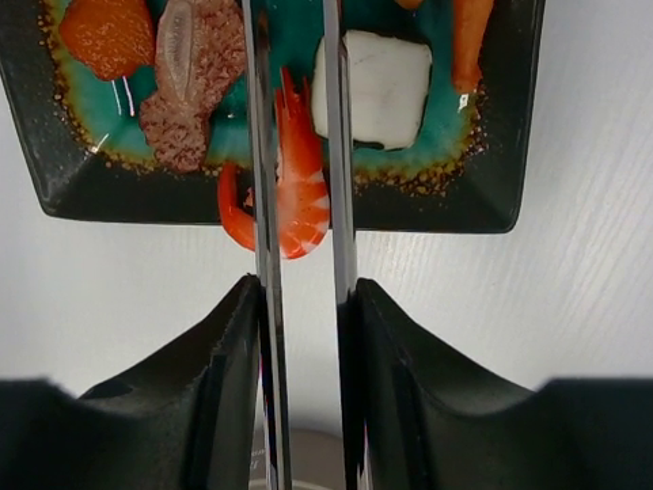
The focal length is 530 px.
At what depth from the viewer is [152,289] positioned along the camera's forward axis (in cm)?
28.6

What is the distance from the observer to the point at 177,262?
274 millimetres

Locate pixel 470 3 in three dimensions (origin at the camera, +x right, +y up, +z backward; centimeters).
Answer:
(4.6, 7.7, -16.6)

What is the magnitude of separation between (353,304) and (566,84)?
13.5 cm

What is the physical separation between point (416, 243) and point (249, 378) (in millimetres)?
155

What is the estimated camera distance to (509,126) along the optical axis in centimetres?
19.3

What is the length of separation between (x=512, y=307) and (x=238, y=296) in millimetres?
172

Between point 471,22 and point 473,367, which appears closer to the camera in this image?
point 473,367

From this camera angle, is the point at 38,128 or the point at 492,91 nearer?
the point at 492,91

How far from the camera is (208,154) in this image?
0.224 meters

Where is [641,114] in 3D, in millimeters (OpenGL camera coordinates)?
(122, 51, -205)

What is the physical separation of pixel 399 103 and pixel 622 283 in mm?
139

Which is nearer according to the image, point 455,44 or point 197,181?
point 455,44

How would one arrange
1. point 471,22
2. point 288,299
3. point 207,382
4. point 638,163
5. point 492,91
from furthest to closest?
point 288,299
point 638,163
point 492,91
point 471,22
point 207,382

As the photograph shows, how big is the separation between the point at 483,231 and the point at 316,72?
0.090 m

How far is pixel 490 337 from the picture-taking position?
26.7cm

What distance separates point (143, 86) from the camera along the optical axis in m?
0.216

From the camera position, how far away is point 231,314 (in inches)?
4.38

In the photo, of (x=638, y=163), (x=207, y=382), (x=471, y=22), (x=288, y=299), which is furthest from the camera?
(x=288, y=299)

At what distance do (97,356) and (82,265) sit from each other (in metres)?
0.065

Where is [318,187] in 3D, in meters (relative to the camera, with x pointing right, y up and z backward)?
(-0.003, 0.022, -0.208)

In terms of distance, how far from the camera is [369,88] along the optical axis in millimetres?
183

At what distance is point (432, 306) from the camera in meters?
0.263
